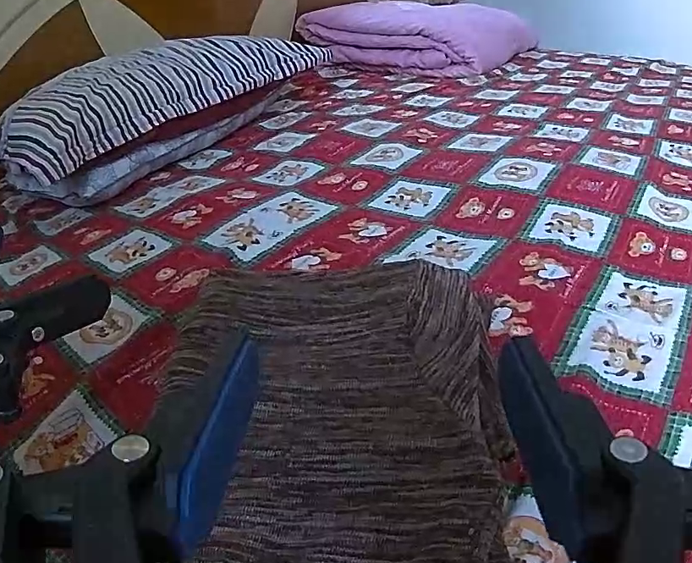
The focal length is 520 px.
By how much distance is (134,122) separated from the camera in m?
0.664

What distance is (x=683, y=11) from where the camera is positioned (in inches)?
61.08

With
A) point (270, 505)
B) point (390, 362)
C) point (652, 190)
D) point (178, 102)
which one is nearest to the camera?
point (270, 505)

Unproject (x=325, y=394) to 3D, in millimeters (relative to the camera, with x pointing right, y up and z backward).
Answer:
(-13, -69, -310)

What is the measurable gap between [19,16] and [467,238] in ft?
3.082

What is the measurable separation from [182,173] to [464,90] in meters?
0.589

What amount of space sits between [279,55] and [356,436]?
2.535 ft

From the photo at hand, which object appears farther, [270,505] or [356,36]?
[356,36]

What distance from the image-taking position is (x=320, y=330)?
0.358 metres

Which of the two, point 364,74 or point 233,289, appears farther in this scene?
point 364,74

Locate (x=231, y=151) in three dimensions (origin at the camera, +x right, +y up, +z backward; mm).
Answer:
(-187, 205, -809)

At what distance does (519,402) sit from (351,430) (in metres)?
0.194

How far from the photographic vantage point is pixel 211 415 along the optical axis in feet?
0.315

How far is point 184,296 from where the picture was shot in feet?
1.493

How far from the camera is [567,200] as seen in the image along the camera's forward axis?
21.07 inches

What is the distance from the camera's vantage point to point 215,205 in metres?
0.609

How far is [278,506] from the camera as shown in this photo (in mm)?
255

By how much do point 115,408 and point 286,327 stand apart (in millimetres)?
142

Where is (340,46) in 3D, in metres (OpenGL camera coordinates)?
(-0.018, 0.589, -1.217)

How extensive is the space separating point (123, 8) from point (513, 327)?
103.7 centimetres

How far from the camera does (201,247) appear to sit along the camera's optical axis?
0.530 metres

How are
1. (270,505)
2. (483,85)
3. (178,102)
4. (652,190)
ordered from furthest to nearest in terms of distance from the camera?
(483,85), (178,102), (652,190), (270,505)

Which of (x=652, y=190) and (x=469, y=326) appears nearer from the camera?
(x=469, y=326)
